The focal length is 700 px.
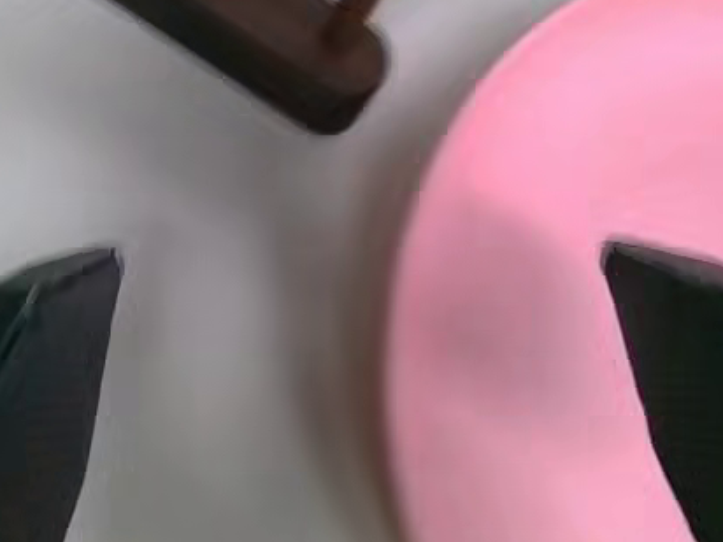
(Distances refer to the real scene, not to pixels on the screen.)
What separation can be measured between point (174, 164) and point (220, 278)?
0.031m

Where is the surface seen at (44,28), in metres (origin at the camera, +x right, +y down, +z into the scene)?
(-0.079, -0.060, 0.161)

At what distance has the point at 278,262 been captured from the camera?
0.163m

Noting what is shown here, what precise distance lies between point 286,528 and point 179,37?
11.8 cm

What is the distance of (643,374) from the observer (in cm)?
9.6

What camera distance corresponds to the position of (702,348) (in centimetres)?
8.2

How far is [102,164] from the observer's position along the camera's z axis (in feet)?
0.508

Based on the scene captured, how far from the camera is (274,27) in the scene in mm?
163

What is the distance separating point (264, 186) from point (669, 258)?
0.100 m

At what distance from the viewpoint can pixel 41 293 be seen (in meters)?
0.072

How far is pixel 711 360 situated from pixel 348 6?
105 millimetres

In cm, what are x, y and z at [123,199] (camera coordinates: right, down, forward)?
(-5.4, -1.6, 15.4)

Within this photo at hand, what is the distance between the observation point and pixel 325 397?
0.508 ft

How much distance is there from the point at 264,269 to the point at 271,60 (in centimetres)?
5.1

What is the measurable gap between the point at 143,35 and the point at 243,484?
0.371 ft

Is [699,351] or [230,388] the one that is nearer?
[699,351]

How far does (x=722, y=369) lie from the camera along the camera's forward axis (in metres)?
0.078

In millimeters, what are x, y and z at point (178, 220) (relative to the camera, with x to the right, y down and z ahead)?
(-42, -12, 157)

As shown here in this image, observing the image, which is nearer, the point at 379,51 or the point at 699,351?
the point at 699,351

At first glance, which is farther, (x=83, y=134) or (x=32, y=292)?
(x=83, y=134)

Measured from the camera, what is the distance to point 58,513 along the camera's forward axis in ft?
0.248
